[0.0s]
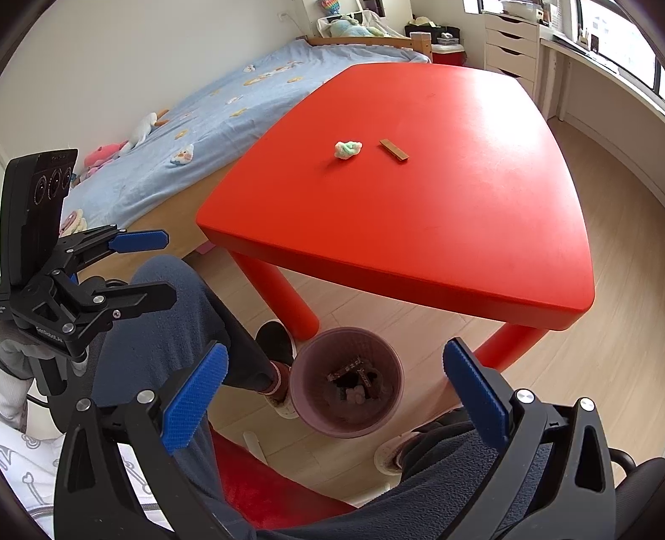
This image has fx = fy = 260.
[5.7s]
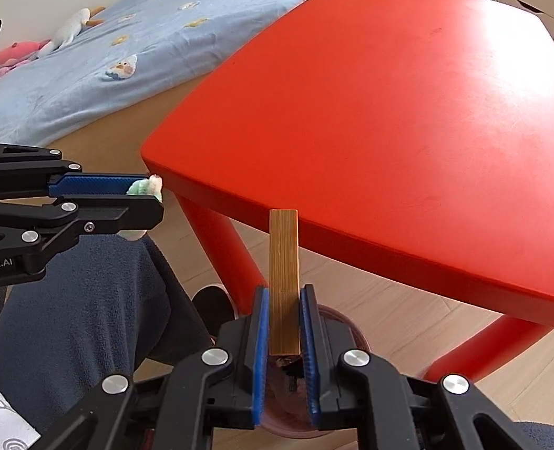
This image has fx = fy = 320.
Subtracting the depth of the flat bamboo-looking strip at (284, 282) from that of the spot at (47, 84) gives 27.8 inches.
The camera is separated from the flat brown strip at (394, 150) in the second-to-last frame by 12.3 inches.
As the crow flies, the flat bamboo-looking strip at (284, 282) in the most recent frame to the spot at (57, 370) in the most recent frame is 8.5 inches.
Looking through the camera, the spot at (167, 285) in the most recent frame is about 13.6 inches away.
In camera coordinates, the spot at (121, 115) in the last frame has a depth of 26.8 inches.
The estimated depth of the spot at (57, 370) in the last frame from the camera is 7.8 inches.
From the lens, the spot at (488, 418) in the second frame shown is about 2.1 inches away.
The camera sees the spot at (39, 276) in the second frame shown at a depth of 4.0 inches.
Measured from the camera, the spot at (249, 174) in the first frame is 14.5 inches away.
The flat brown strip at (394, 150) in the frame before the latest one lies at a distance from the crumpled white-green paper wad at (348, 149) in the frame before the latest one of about 2.4 inches.
